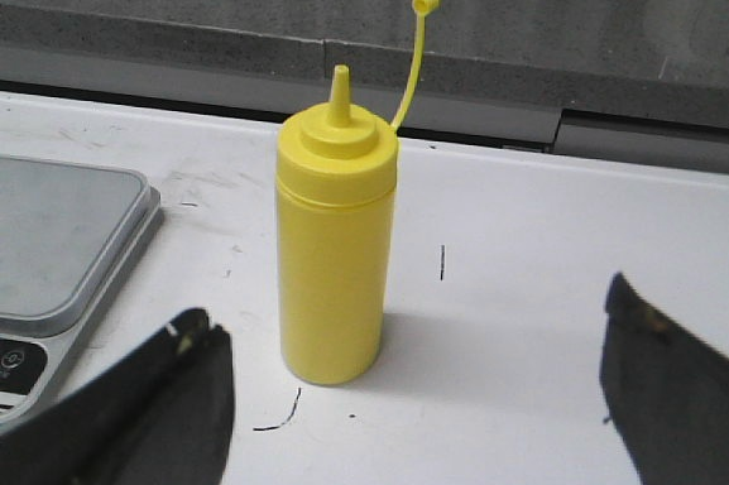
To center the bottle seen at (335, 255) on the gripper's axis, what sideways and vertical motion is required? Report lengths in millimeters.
left by 37, down by 76

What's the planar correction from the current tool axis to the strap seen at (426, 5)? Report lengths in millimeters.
right by 8, up by 42

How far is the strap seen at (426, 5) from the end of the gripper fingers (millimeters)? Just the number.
227

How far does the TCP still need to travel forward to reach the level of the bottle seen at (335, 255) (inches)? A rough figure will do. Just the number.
7

